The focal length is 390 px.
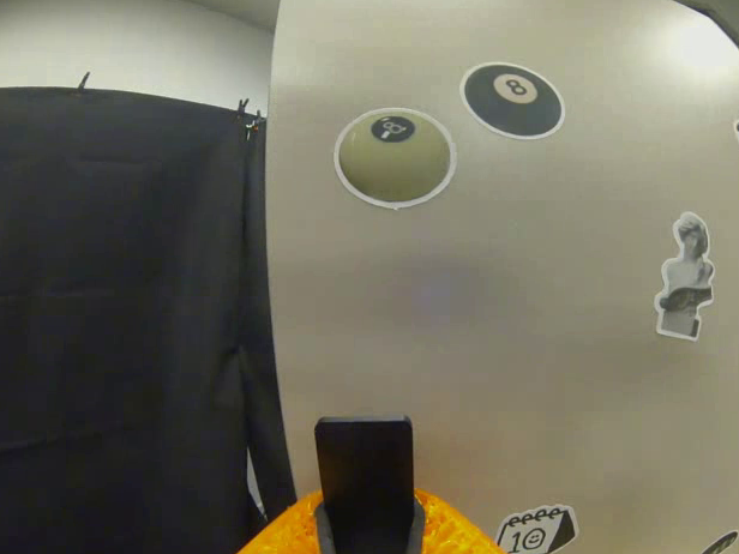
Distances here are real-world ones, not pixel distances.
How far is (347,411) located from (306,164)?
106 mm

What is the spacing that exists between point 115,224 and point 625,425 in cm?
48.1

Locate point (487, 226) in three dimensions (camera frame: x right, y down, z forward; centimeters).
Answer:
(4.3, -2.2, 13.5)

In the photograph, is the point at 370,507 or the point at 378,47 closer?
the point at 370,507

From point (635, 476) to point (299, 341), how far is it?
0.156 meters

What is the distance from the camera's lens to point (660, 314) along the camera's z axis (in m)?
0.122

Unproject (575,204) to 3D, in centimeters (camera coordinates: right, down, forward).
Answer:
(7.8, -3.5, 13.2)

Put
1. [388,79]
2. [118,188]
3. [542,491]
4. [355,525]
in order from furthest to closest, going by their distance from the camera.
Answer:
1. [118,188]
2. [388,79]
3. [542,491]
4. [355,525]

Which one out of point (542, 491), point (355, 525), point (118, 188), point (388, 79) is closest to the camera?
point (355, 525)

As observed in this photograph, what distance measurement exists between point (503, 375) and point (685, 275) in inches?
3.73

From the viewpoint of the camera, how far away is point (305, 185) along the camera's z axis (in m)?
0.141

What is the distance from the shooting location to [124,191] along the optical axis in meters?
0.370

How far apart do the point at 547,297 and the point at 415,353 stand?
0.176 ft

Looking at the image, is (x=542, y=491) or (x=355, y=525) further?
(x=542, y=491)

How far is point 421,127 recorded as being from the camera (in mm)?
142

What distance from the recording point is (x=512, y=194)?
136 millimetres

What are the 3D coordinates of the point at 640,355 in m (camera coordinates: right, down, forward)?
(0.106, 0.030, 0.121)

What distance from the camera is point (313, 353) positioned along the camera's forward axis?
0.434ft

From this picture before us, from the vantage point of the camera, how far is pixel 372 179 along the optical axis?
0.460ft

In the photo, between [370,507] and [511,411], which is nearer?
[370,507]

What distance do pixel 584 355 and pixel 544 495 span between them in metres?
0.068

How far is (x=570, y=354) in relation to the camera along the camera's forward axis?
0.126 metres

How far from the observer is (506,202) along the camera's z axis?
0.445 feet
